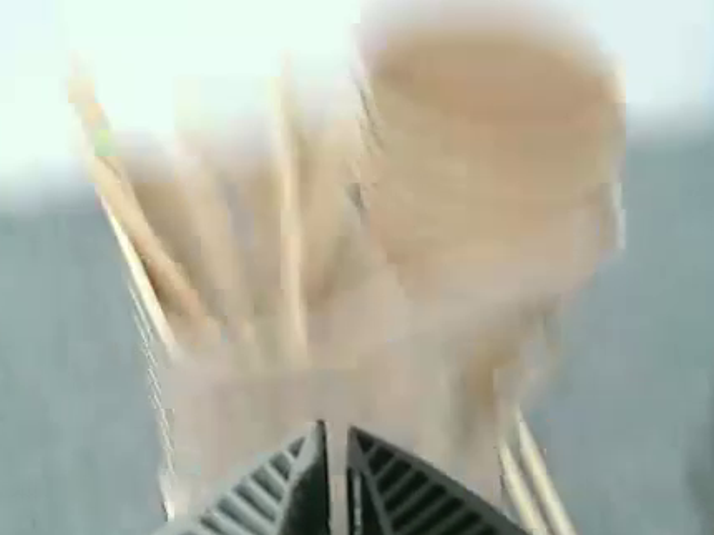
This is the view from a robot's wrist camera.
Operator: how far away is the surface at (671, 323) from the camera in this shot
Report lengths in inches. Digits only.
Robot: 13.2
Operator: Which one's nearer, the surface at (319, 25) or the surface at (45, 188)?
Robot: surface at (45, 188)
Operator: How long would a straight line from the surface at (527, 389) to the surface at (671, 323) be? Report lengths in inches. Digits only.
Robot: 3.1
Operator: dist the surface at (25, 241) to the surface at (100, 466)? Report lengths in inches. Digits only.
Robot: 5.3
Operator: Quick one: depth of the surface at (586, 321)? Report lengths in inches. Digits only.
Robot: 13.2
